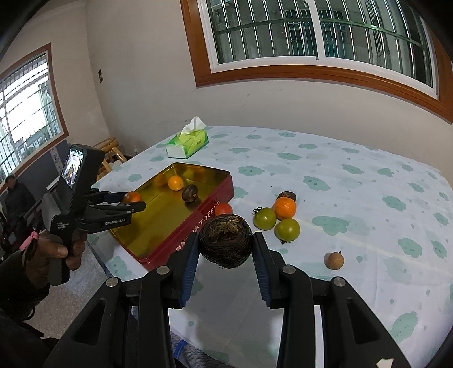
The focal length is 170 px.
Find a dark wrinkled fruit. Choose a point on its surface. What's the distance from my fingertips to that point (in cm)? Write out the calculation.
Where the fingertips would meet: pixel (226, 240), depth ≈ 12.9 cm
Dark wrinkled fruit: pixel (189, 194), depth ≈ 35.1 cm
Forward = object depth - fingertip depth = 35.1 - 12.9 = 22.2 cm
Right of the fingertips ≈ -7.4 cm
Down from the fingertips ≈ -3.1 cm
Total distance = √(forward² + right² + down²) = √(22.2² + (-7.4)² + (-3.1)²) = 23.6 cm
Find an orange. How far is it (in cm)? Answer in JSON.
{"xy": [283, 206], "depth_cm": 26.9}
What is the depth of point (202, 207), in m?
0.28
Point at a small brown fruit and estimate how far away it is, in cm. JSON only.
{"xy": [334, 261], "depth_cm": 18.7}
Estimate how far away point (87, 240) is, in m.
0.31
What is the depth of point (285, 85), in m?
0.70
